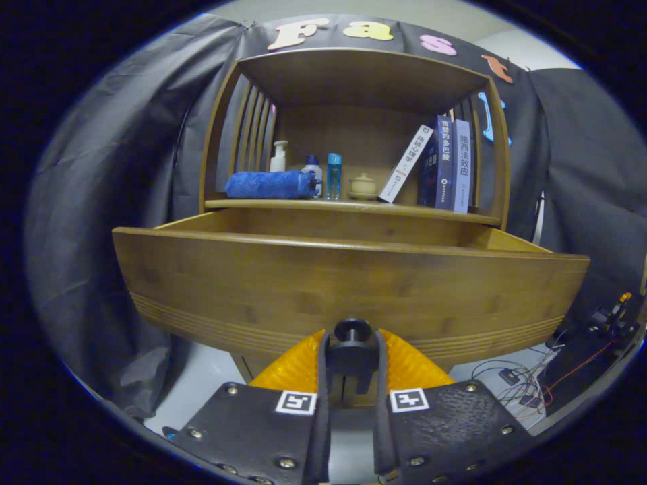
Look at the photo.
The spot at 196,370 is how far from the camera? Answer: 43.9 cm
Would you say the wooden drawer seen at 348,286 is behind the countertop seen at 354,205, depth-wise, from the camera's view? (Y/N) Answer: N
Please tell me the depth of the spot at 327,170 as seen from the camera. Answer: 58.4 cm
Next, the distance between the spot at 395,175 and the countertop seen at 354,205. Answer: 22.0 cm
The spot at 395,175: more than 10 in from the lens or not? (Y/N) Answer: Y
